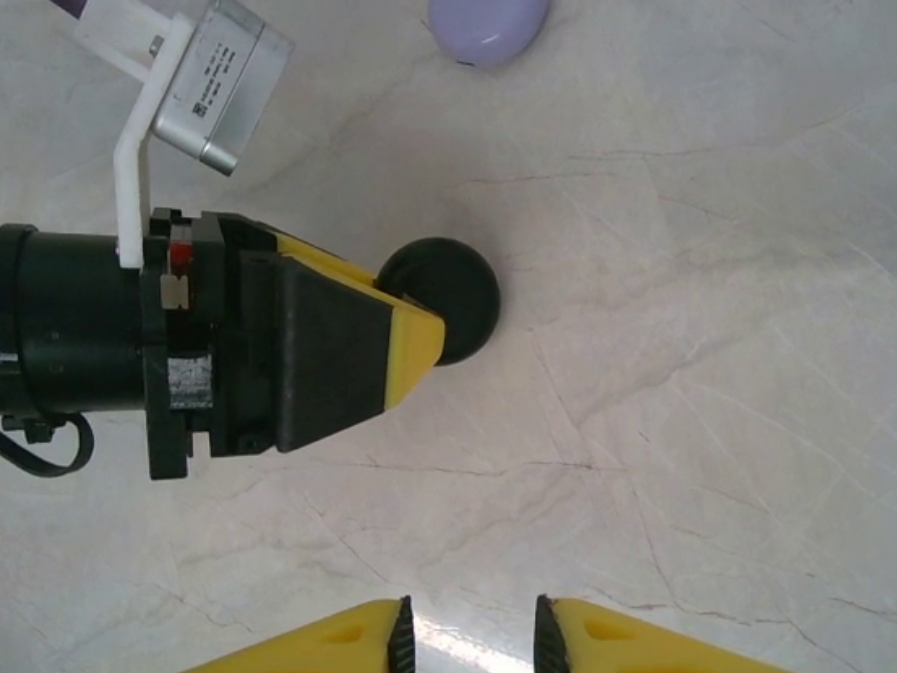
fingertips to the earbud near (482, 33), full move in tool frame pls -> 5mm right, 89mm up, 214mm forward
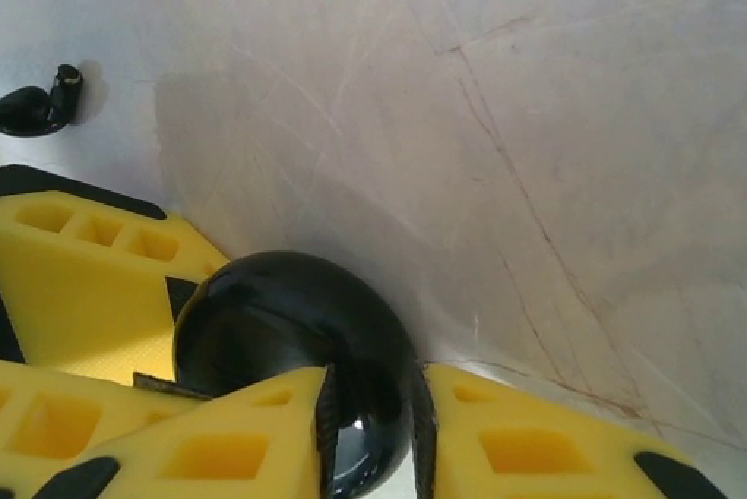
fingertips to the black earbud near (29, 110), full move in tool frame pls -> 93mm left, 20mm up, 80mm forward
